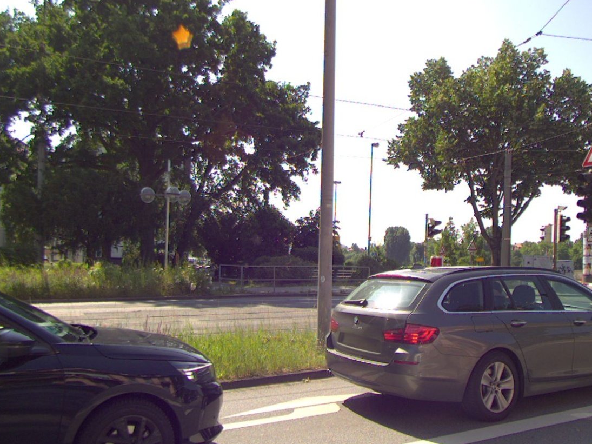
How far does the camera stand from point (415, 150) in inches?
1345

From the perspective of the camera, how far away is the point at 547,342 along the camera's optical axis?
538 centimetres

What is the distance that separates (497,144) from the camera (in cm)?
3528

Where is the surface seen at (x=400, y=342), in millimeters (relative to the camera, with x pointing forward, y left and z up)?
(4834, -960, -1070)

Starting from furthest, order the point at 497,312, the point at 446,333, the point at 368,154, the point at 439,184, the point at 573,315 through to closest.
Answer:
the point at 368,154 > the point at 439,184 > the point at 573,315 > the point at 497,312 > the point at 446,333

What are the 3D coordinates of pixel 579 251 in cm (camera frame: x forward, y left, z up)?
(5069, -2739, -270)

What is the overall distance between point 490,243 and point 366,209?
55.6 ft

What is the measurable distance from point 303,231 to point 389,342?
36965mm

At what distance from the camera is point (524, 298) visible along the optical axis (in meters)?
5.98

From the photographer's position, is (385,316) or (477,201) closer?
(385,316)

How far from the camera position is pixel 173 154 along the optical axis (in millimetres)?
33273

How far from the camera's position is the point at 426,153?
3318 centimetres

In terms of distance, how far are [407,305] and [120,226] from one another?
70.6 feet

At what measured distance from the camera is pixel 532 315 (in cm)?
540

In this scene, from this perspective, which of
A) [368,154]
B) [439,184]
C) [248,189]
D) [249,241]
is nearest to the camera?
[249,241]

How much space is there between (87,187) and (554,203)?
18878 millimetres

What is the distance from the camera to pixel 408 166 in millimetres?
34641

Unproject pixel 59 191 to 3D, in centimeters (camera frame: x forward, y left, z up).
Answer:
(2534, 1108, 136)

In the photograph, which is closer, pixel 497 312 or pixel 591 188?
pixel 497 312

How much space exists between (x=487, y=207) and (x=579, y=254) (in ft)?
76.5

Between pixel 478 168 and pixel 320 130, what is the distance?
32.7 m

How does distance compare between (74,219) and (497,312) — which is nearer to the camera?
(497,312)

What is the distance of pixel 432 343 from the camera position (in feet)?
15.7
